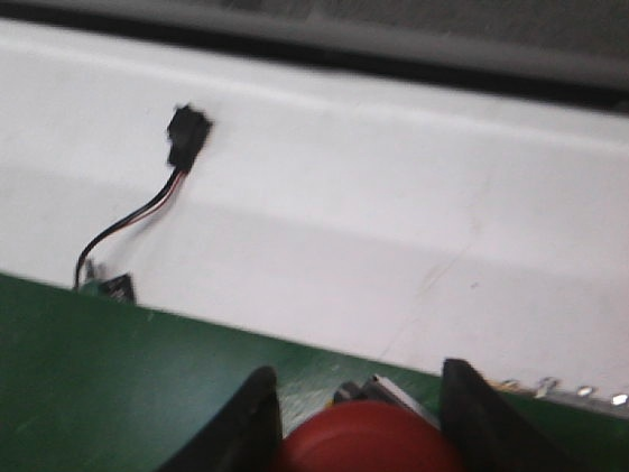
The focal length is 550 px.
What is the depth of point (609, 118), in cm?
32.0
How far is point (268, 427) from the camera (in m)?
0.094
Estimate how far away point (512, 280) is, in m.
0.300
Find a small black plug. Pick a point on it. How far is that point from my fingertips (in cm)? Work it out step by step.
Where the fingertips would meet: pixel (369, 407), depth ≈ 11.7 cm
Small black plug: pixel (187, 129), depth ≈ 34.3 cm
Forward = object depth − fingertip depth = 34.3 − 11.7 = 22.6 cm
Right of the fingertips ≈ -10.6 cm
Down from the fingertips ≈ -11.0 cm
Straight-line distance = √(forward² + right² + down²) = √(22.6² + (-10.6)² + (-11.0)²) = 27.3 cm
